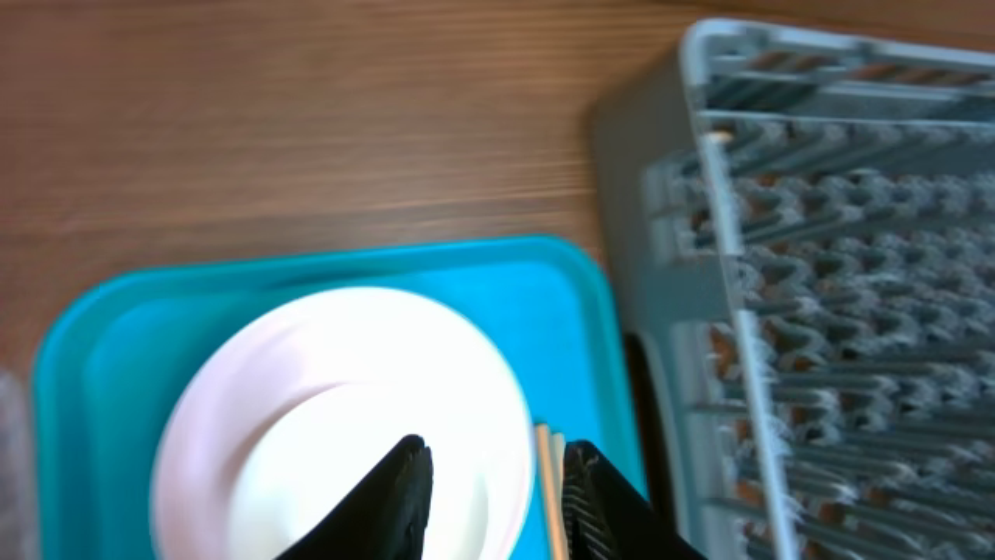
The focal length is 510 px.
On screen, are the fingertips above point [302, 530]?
yes
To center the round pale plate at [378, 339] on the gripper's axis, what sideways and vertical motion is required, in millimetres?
left by 63 millimetres and down by 73 millimetres
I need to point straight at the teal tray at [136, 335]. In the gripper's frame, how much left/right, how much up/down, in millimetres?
left by 181 millimetres and down by 62 millimetres
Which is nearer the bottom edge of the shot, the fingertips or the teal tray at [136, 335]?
the fingertips
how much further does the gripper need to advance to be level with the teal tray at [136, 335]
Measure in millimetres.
142 millimetres
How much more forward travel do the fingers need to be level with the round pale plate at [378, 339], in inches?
6.1 inches
